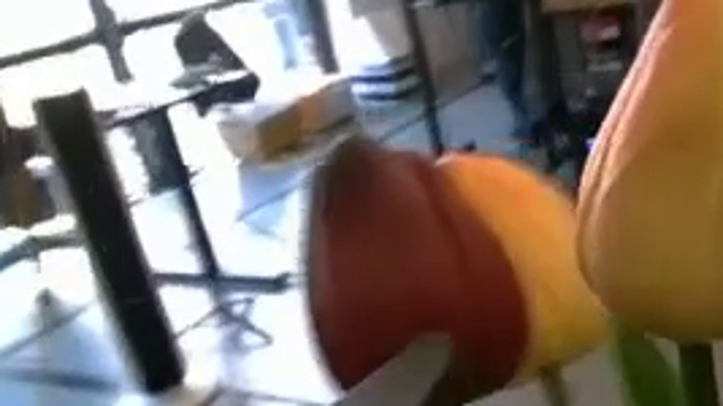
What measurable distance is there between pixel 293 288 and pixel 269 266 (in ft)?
0.896

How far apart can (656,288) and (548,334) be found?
0.176ft

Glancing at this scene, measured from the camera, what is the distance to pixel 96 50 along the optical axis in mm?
4624

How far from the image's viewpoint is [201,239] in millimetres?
3620

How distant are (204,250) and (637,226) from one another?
359.8 cm

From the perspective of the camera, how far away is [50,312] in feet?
12.324

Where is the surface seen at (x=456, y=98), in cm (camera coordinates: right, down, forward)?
(57.4, -61.6, 523.4)

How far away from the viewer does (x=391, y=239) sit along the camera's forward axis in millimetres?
140

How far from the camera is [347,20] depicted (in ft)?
18.332

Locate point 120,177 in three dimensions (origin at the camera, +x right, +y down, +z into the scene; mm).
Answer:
(-651, -70, 2665)

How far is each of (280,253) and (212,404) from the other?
113.2cm

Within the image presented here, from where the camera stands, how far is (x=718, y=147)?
8.3 centimetres

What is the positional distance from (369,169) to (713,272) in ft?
0.232

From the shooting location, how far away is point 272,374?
2830mm

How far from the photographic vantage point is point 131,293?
8.953 feet

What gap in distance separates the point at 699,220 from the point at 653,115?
1.2 cm

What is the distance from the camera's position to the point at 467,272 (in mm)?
139

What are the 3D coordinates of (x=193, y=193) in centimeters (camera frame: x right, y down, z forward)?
(-61.3, -3.4, 357.6)
